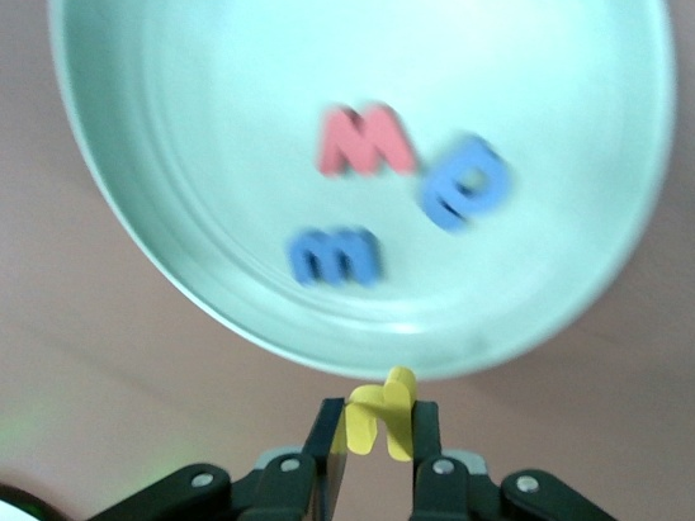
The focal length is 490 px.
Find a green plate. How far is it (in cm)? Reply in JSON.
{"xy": [189, 102], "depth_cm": 18.6}
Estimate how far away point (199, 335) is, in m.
0.260
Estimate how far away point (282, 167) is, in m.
0.194
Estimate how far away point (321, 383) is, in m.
0.258
